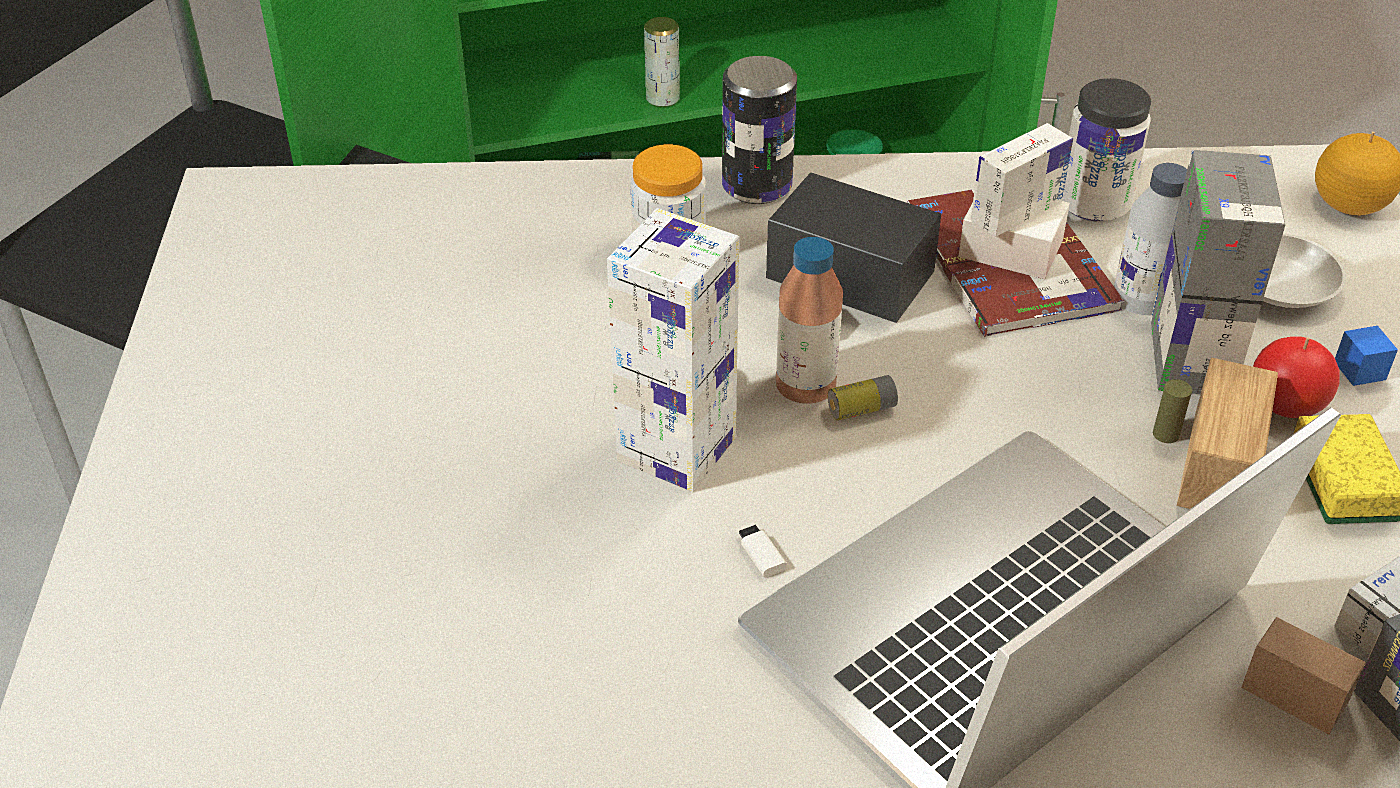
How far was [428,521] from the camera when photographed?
1211 millimetres

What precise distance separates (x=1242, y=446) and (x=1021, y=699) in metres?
0.344

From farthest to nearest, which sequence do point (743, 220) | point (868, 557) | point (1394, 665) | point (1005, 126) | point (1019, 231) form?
point (1005, 126), point (743, 220), point (1019, 231), point (868, 557), point (1394, 665)

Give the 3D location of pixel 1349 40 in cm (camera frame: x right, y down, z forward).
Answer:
(127.6, -69.4, 319.1)

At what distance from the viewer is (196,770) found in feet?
3.448

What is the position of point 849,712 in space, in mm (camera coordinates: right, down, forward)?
(98, 210, 1069)

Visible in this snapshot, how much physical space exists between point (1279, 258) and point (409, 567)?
80.3cm

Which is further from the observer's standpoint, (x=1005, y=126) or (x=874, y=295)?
(x=1005, y=126)

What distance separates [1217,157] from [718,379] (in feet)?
1.397

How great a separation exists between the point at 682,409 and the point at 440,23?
4.185ft

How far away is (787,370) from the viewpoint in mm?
1289

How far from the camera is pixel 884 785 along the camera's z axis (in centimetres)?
104.2

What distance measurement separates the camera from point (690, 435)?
3.912ft

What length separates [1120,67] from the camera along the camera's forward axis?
311.9cm

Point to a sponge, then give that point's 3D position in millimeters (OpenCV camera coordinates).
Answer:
(1355, 473), at (486, 59, 1204)

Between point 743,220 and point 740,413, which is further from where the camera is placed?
point 743,220

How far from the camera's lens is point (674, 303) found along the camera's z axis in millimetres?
1115

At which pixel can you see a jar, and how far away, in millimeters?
(1106, 148), 1423 millimeters

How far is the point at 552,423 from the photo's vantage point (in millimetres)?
1288
